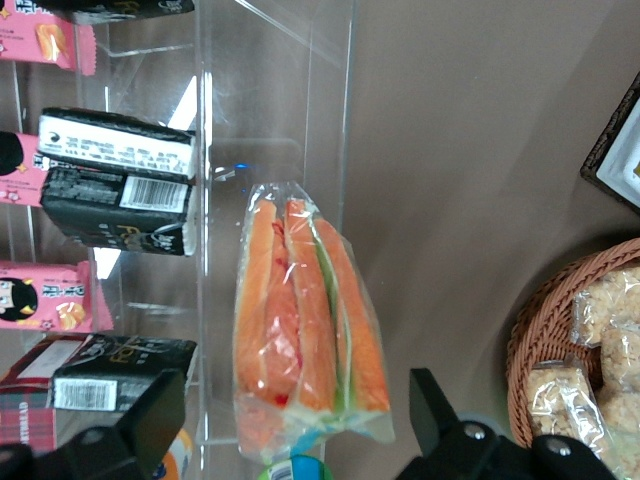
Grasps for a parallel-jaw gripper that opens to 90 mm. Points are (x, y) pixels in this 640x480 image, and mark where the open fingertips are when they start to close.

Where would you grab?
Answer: [[127, 259], [133, 108]]

